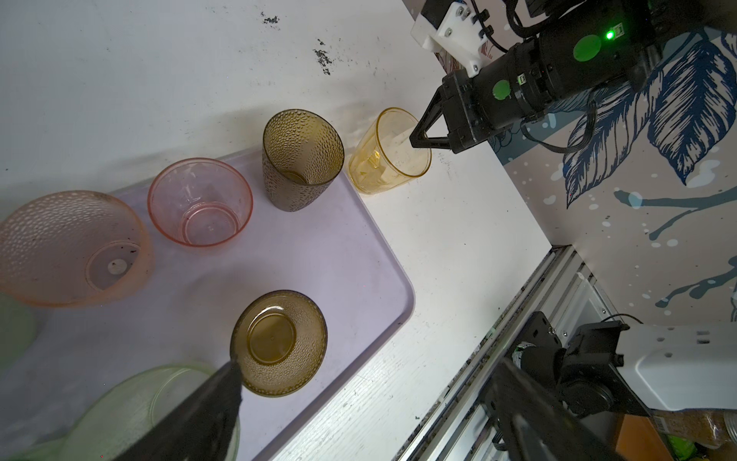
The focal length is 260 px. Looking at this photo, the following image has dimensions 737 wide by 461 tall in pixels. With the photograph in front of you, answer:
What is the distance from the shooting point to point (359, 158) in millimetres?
336

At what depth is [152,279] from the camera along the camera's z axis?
245mm

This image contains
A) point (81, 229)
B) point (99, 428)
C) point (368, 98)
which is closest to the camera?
point (99, 428)

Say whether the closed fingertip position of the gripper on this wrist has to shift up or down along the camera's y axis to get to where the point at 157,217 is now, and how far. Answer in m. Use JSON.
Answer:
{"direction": "up", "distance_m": 0.056}

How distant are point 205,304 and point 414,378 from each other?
0.835ft

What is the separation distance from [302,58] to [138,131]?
0.244m

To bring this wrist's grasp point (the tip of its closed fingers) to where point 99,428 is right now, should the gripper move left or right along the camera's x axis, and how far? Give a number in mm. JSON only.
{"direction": "left", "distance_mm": 133}

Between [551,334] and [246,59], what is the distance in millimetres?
624

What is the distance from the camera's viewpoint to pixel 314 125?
271mm

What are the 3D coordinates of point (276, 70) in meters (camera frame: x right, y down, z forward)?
(-0.132, -0.211, 0.379)

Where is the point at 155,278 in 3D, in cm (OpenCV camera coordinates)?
(-20.1, 4.8, 24.6)

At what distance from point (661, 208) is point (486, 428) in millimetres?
448

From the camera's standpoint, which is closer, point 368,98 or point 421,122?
point 421,122

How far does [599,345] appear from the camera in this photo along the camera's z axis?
307 mm

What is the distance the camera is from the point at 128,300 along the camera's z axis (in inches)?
9.17

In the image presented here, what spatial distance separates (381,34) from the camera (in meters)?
0.511

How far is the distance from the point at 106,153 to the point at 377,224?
0.301 metres

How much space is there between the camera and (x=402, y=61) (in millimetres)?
514

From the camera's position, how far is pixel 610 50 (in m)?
0.175

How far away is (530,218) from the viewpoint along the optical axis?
539 millimetres

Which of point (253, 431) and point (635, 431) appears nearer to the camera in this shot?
point (253, 431)

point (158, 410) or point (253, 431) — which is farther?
point (253, 431)

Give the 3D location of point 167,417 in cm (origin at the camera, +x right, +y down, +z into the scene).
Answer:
(-5.3, 4.8, 6.9)

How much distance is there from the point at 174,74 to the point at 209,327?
282 millimetres

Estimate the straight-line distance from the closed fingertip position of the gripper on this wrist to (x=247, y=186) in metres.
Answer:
0.191

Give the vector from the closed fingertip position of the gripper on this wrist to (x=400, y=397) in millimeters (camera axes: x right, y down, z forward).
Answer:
(41, 144, 221)

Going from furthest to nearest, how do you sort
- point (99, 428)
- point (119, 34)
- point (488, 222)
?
1. point (488, 222)
2. point (119, 34)
3. point (99, 428)
